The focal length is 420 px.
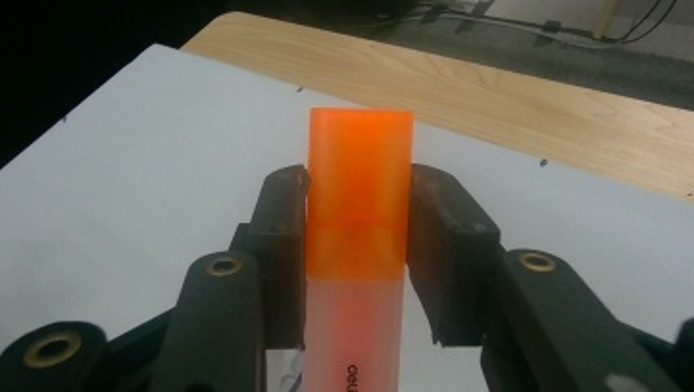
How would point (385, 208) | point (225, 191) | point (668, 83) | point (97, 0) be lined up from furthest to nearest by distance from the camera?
point (668, 83) > point (97, 0) > point (225, 191) > point (385, 208)

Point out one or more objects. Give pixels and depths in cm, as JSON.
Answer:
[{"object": "orange highlighter", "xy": [358, 262], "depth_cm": 9.8}]

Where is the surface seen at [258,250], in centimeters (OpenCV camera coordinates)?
(-1.7, 1.0, 7.7)

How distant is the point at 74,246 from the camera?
0.295 metres

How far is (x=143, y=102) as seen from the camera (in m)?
0.385

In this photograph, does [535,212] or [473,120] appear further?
[473,120]

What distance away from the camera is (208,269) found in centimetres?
7.1

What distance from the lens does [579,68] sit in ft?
4.366

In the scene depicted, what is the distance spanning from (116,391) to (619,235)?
0.861 feet

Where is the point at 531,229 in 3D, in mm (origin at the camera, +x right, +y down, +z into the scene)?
(109, 20, 252)

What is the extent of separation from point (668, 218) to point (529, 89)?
5.85 inches

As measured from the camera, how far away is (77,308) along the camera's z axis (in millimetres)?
264

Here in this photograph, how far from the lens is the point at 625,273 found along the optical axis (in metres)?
0.229

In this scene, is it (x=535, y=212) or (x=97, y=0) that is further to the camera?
(x=97, y=0)

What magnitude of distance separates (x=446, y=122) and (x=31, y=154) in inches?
14.47

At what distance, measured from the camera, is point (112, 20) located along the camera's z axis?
0.862 meters

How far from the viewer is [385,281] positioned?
0.098m

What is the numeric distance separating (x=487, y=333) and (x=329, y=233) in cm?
4.0
